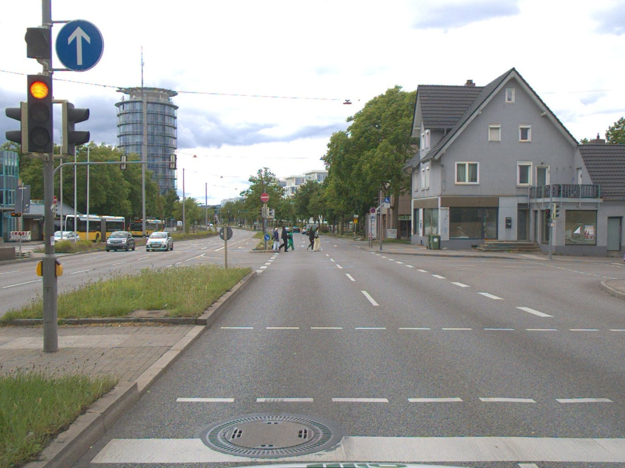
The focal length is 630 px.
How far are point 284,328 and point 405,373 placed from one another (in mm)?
3350

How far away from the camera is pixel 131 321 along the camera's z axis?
975 centimetres

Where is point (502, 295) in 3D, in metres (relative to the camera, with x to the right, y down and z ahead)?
(4.59, 1.43, 15.18)

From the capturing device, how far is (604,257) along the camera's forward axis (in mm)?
38524

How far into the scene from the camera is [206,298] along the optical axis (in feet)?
38.3

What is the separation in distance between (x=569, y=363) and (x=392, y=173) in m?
54.1

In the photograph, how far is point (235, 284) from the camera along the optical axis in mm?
14947

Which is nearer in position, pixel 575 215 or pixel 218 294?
pixel 218 294

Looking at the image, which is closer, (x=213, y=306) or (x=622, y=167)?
(x=213, y=306)

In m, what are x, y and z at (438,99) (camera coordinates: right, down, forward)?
(9.60, -9.84, 47.98)

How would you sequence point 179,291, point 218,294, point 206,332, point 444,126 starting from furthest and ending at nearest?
point 444,126
point 218,294
point 179,291
point 206,332

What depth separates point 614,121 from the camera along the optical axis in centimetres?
5304

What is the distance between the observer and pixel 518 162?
144ft

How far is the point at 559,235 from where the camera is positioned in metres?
39.8

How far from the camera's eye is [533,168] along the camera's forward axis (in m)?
43.8

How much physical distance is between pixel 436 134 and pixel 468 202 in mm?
6227

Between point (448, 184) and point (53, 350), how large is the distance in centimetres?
3848

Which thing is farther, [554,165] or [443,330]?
[554,165]

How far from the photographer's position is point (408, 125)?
58.6m

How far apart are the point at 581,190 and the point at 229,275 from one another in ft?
99.2

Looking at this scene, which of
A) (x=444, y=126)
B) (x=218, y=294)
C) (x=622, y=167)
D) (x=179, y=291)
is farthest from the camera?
(x=444, y=126)

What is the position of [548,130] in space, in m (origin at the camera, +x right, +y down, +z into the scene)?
(16.50, -6.88, 43.73)

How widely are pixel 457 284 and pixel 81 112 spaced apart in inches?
514
